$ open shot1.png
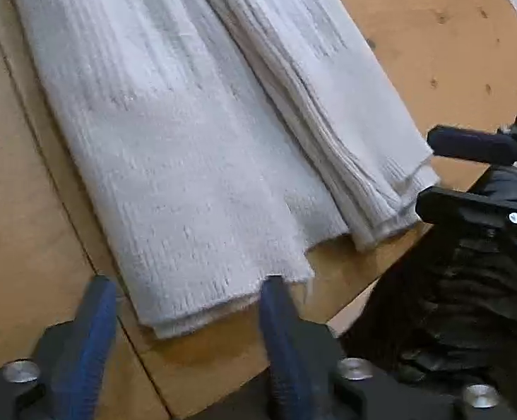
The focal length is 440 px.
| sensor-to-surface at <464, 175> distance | 0.295 meters. |
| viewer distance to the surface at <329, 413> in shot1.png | 0.076 meters. |
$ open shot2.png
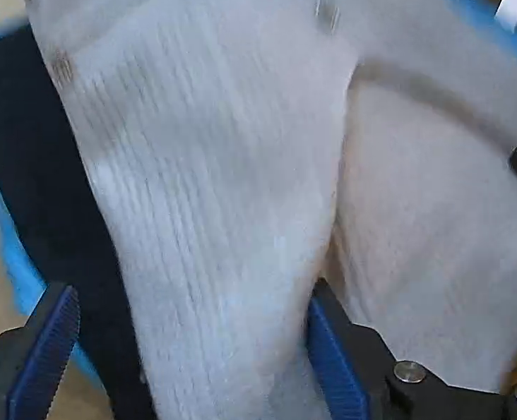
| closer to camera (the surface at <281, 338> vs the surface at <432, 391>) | The surface at <432, 391>. |
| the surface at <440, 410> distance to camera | 0.066 meters. |
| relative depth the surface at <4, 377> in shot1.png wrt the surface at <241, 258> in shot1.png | -0.097 meters. |
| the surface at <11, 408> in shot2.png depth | 0.060 meters. |
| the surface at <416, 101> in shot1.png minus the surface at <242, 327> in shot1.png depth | 0.106 meters. |
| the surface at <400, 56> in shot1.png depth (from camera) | 0.292 meters. |
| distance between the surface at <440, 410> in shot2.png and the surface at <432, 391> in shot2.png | 0.005 meters. |
